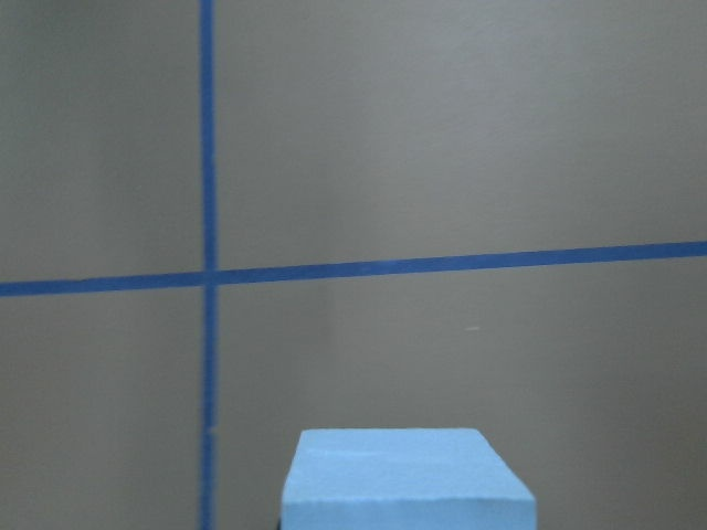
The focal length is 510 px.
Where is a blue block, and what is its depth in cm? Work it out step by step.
Pixel: (355, 479)
Endpoints: (286, 479), (518, 479)
Size in pixels = 518 - 286 = 232 px
True size ~ 6.0 cm
Distance = focal length * true size / size in pixels = 510 * 6.0 / 232 = 13.2 cm
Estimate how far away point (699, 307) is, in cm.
34.0
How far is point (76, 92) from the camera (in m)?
0.372
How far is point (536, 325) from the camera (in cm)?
34.3
